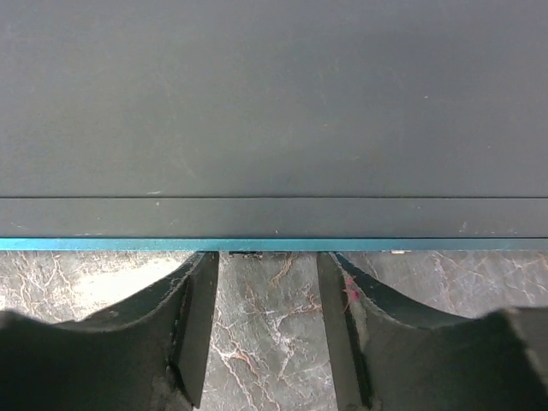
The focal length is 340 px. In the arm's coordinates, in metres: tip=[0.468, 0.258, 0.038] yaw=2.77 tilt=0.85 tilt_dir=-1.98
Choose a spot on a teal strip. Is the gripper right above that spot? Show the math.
Teal strip: at (12, 244)
Spot straight below the gripper: (266, 245)
Error right in the picture ~ -0.100 m
Error up in the picture ~ 0.007 m
Picture right, in the arm's axes = (cos(yaw), sin(yaw)) = (cos(2.77), sin(2.77)) = (-0.932, 0.363)
Picture up, in the arm's axes = (-sin(yaw), cos(yaw)) = (-0.363, -0.932)
Move = error right * picture right + error up * picture up = -0.100 * (-0.932, 0.363) + 0.007 * (-0.363, -0.932) = (0.091, -0.043) m
Target = tip + move = (0.468, 0.258) + (0.091, -0.043) = (0.559, 0.215) m
Length of the move = sqrt(0.091**2 + (-0.043)**2) = 0.101 m
Lined up (within 0.02 m)? 0.101 >= 0.02, so no
